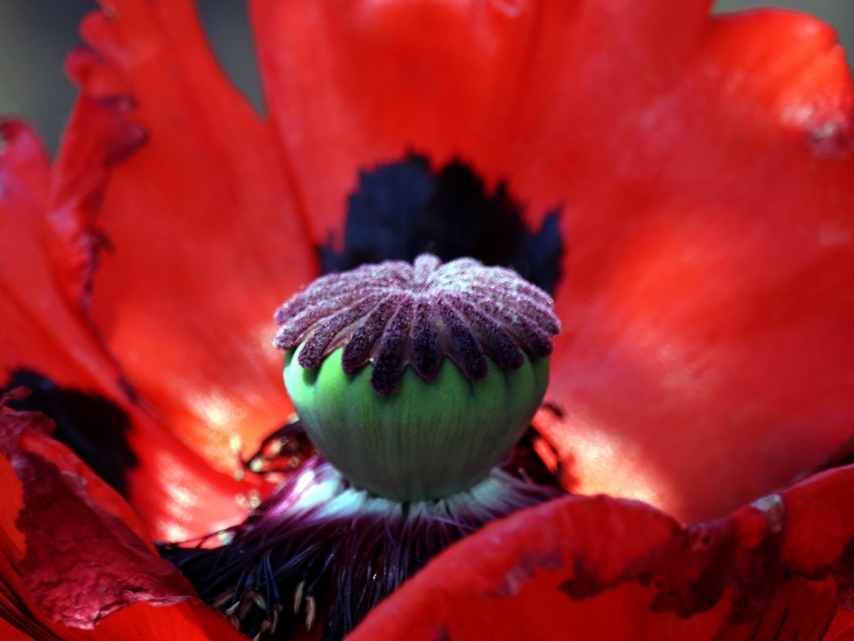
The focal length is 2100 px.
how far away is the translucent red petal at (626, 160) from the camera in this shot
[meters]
0.179 meters
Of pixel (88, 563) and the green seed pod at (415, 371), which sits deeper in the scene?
The green seed pod at (415, 371)
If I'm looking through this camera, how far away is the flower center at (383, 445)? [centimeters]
15.4 centimeters
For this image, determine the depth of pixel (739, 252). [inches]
6.8 inches
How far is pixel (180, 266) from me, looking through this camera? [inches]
7.3 inches
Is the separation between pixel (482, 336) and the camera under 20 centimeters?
Yes
